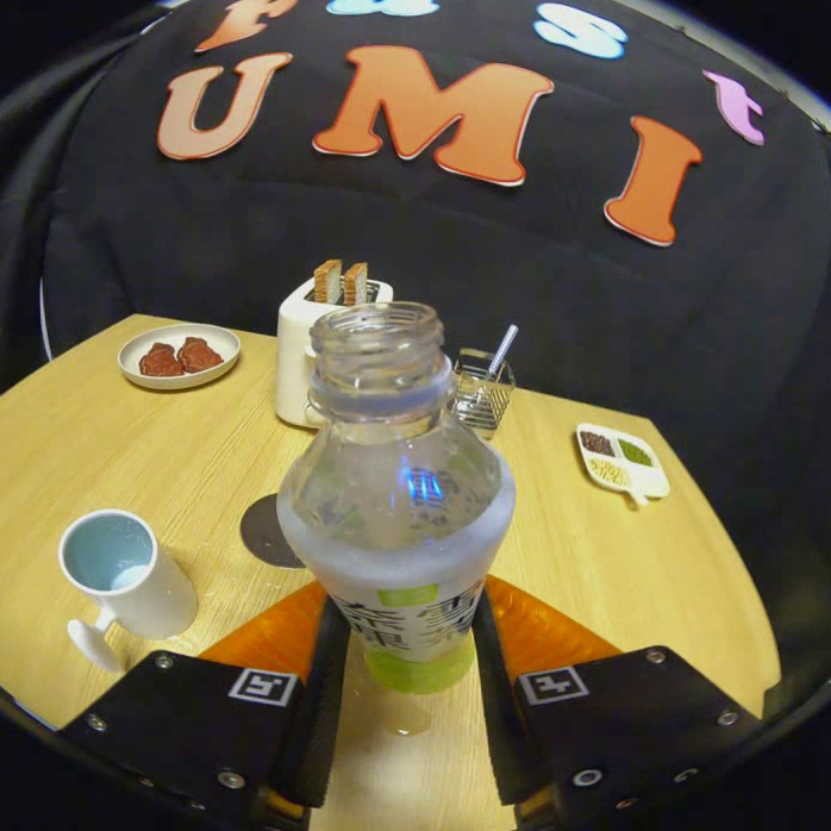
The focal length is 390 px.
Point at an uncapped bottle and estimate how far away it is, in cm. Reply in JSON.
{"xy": [397, 499], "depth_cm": 8.0}
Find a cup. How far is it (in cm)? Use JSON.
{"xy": [123, 573], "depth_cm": 21.9}
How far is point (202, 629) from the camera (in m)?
0.213
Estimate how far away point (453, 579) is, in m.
0.083
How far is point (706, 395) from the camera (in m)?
0.637
